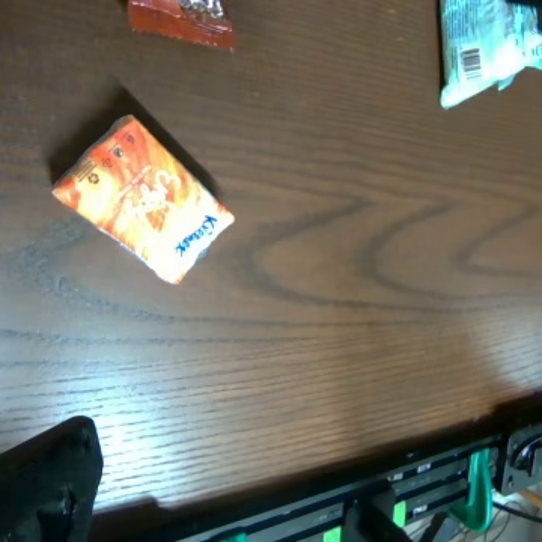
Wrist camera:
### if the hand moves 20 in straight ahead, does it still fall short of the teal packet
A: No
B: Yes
A

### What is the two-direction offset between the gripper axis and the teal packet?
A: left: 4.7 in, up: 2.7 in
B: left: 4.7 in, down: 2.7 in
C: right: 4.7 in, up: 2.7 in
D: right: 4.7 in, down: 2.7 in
C

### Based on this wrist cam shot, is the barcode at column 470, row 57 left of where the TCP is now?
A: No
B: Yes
A

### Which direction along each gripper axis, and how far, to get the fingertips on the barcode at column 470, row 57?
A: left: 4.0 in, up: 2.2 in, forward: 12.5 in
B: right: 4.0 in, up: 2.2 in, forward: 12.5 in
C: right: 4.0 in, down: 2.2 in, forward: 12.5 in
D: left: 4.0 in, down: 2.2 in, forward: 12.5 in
B

